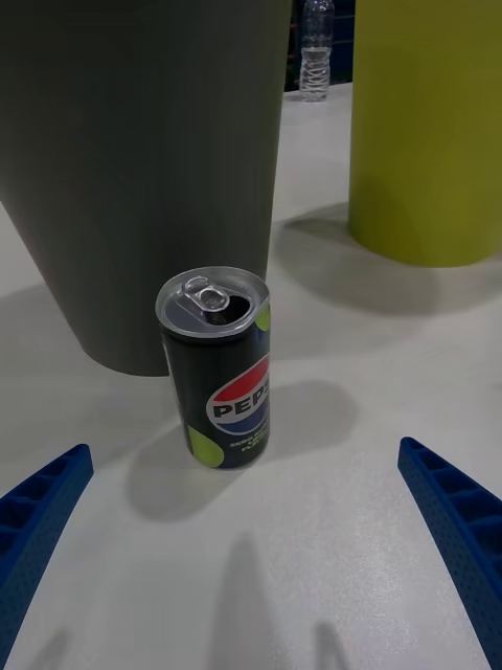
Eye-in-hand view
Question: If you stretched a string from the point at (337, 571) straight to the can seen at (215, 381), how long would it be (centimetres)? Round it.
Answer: Roughly 11cm.

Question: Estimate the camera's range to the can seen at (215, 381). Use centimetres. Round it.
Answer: Around 19cm.

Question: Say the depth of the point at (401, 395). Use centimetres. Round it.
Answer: Its depth is about 27cm.

